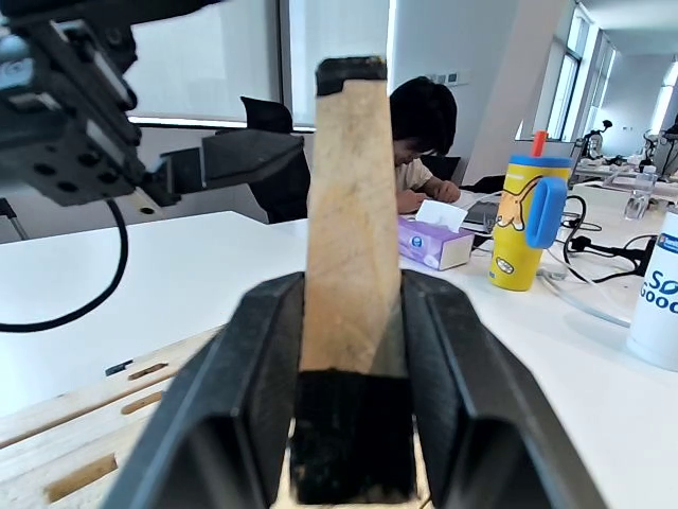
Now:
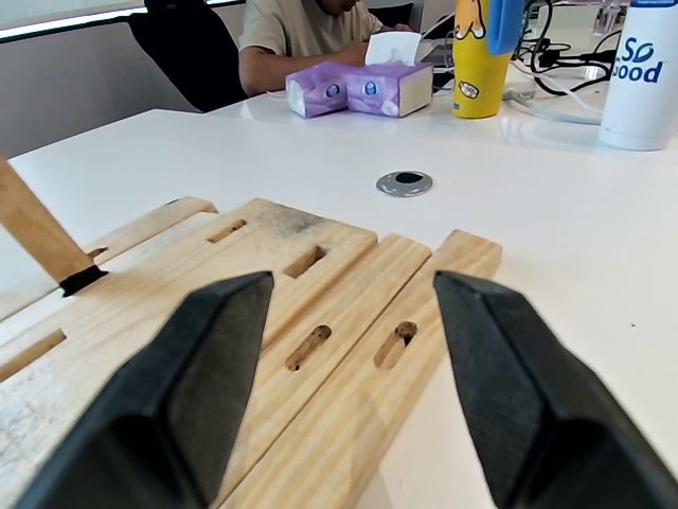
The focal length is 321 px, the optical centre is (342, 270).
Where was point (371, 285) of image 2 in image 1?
hidden
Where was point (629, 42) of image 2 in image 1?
[656, 274]
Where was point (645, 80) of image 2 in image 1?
[671, 310]
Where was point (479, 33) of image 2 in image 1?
[519, 226]
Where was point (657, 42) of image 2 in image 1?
out of view
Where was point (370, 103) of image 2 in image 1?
[414, 252]
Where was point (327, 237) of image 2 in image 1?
hidden
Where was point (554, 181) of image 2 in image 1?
[581, 387]
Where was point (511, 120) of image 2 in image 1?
[541, 299]
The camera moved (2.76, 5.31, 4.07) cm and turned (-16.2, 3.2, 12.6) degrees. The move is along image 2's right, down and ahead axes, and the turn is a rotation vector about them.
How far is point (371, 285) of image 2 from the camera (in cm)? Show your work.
Match in image 1: hidden, so can't triangulate
Estimated depth ≈ 18.9 cm
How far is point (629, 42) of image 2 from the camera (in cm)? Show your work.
Match in image 1: (656, 274)
Lens distortion: too large to triangulate
Estimated depth ≈ 29.7 cm
